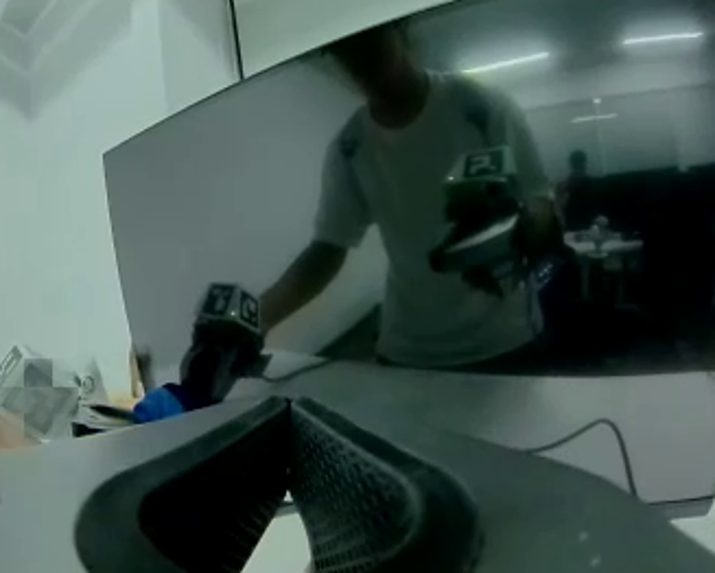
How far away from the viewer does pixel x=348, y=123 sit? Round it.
21 cm.
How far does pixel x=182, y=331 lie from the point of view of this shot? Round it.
34 cm.
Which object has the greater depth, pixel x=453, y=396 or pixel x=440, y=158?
Pixel x=453, y=396.
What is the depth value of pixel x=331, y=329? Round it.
26 cm.
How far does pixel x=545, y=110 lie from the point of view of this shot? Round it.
17 cm.
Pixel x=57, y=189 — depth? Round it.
74 cm.
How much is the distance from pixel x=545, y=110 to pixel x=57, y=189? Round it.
120 cm.
